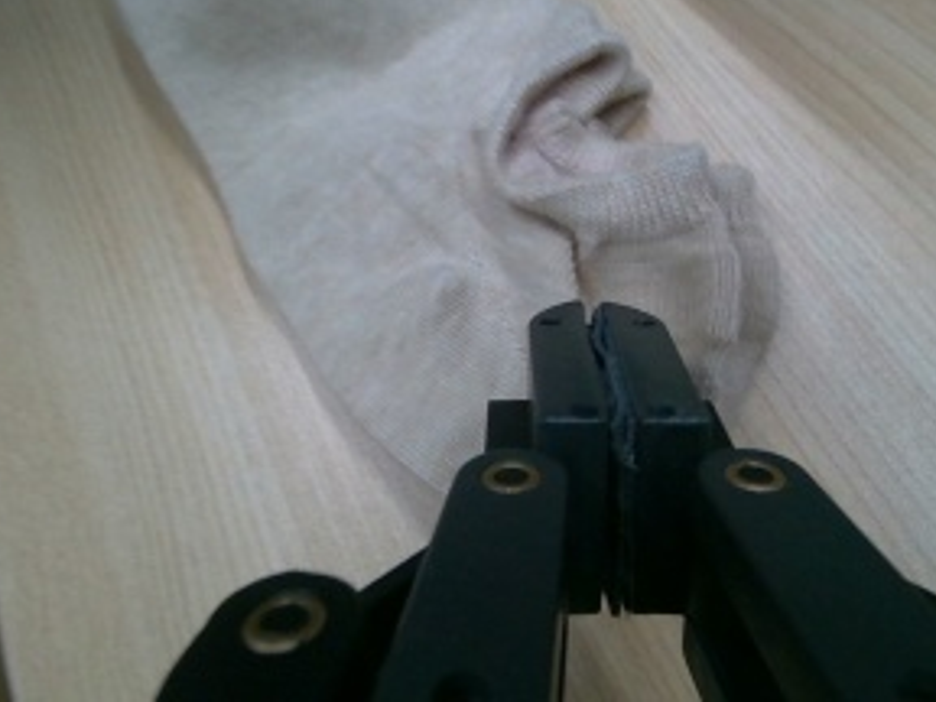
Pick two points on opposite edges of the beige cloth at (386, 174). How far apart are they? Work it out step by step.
Real size: about 8.6 cm
Opposite edges: (243, 246), (626, 54)
Apparent size = sqrt((626 - 243)^2 + (246 - 54)^2) = 428 px
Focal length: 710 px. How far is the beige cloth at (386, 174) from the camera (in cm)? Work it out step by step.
Distance from the camera = focal length * real size / apparent size = 710 * 8.6 / 428 = 14.3 cm
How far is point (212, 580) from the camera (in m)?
0.12
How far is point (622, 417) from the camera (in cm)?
6.9
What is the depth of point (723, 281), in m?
0.11
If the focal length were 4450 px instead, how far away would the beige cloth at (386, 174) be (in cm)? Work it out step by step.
Distance from the camera = focal length * real size / apparent size = 4450 * 8.6 / 428 = 89.4 cm
